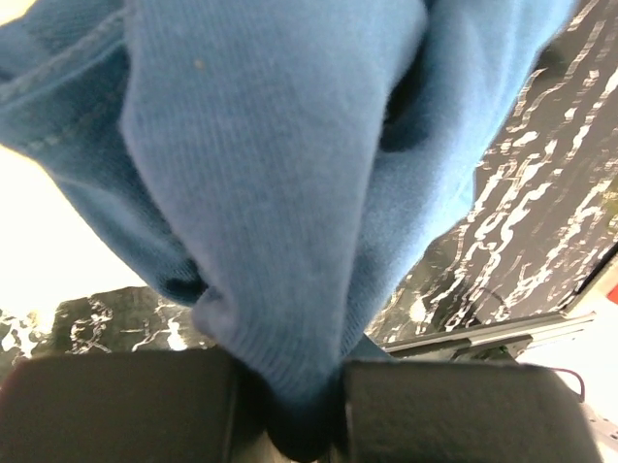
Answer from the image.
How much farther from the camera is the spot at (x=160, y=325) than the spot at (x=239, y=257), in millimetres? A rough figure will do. 255 millimetres
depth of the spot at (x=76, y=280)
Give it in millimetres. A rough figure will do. 260 millimetres
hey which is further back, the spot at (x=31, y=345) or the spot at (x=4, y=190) the spot at (x=31, y=345)
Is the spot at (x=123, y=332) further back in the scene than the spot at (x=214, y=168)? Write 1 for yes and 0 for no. 1
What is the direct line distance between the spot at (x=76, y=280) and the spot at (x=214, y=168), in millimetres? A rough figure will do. 248 millimetres
